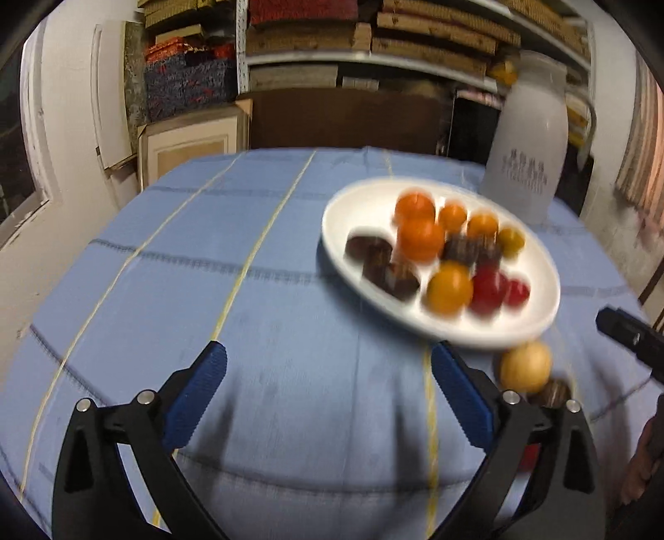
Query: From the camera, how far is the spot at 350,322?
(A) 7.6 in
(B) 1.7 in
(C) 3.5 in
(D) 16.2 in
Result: (A)
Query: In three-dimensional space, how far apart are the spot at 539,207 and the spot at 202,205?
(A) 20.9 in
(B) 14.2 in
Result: (A)
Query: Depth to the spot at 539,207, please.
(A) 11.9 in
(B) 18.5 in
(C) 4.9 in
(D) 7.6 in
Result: (A)
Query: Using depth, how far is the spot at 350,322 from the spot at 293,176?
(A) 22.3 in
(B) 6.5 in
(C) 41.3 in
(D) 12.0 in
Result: (D)
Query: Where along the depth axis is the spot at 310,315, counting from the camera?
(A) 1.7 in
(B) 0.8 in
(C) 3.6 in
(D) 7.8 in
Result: (D)
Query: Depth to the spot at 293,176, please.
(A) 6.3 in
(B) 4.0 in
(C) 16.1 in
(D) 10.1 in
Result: (C)
